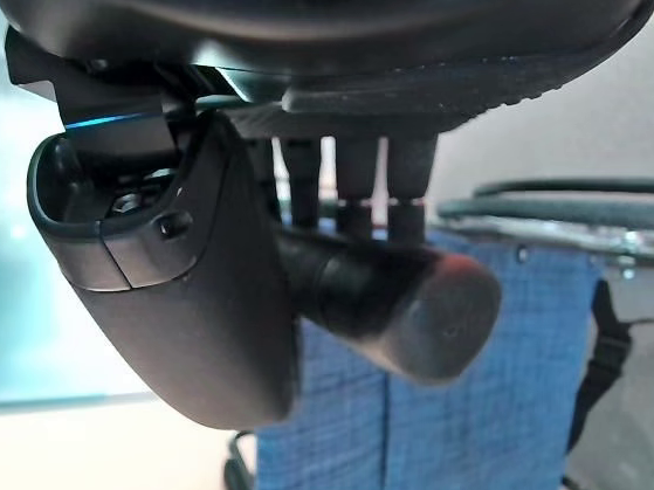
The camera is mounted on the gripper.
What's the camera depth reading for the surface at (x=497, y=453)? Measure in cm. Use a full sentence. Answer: The distance between the lens and the surface at (x=497, y=453) is 36.2 centimetres.
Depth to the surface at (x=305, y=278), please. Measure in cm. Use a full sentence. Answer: The range from the camera to the surface at (x=305, y=278) is 10.4 centimetres.
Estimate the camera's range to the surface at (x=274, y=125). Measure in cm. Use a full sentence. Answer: In camera coordinates, the surface at (x=274, y=125) has a depth of 8.7 centimetres.
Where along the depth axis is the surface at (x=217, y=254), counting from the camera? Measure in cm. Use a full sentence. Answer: In this image, the depth of the surface at (x=217, y=254) is roughly 6.1 centimetres.
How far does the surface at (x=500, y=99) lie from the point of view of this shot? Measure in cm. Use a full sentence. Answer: The z-distance from the camera to the surface at (x=500, y=99) is 6.4 centimetres.
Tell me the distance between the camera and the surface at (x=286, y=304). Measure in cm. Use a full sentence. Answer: The surface at (x=286, y=304) lies at roughly 8.3 centimetres from the camera.
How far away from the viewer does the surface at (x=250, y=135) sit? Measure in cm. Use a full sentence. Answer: Relative to the camera, the surface at (x=250, y=135) sits at a depth of 9.0 centimetres.
